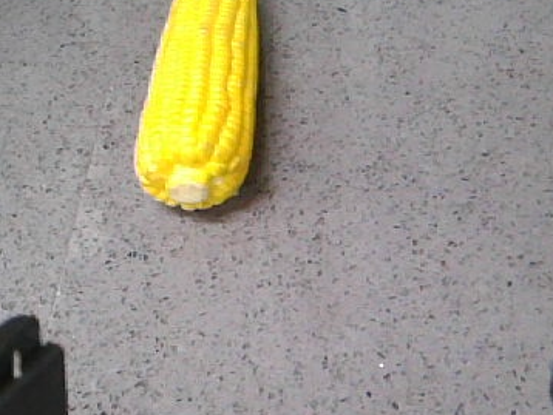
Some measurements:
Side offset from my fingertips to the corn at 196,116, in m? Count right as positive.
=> -0.04
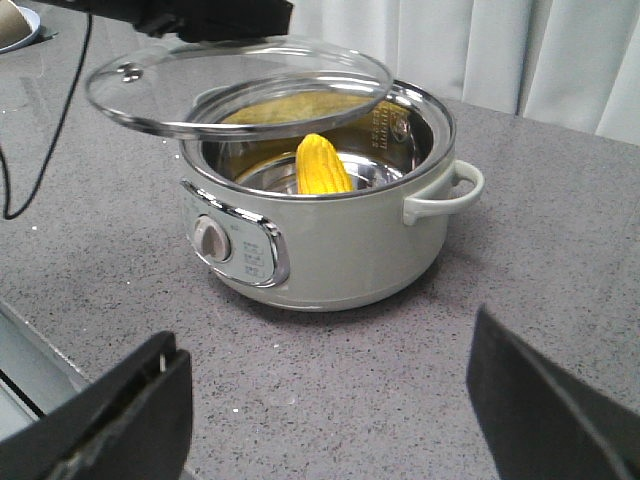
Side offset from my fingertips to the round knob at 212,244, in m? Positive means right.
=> -0.09
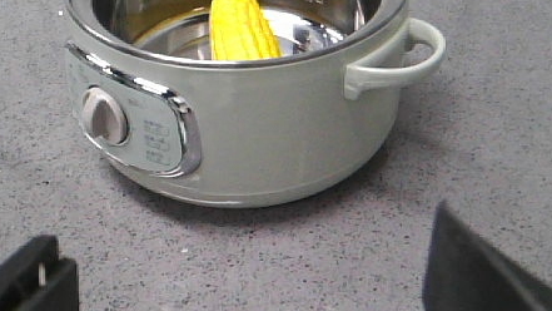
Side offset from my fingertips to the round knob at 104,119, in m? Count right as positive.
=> -0.09
